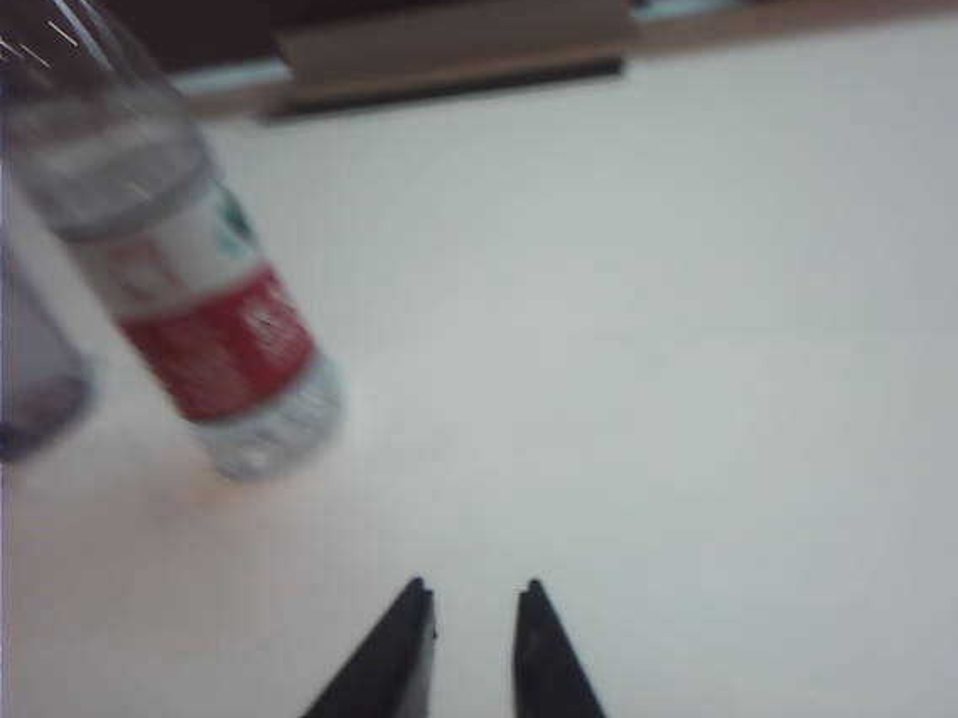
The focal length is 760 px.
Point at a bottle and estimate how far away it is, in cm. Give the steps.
Location: (176, 272)
Opposite edges: (68, 253), (212, 156)
Apparent size = √((212 - 68)² + (253 - 156)²) = 174 px
Actual size ≈ 6.0 cm
Distance from the camera = focal length × actual size / apparent size = 760 × 6.0 / 174 = 26.2 cm
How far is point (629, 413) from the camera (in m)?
0.317
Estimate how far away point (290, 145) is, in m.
0.691
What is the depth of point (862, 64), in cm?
54.5
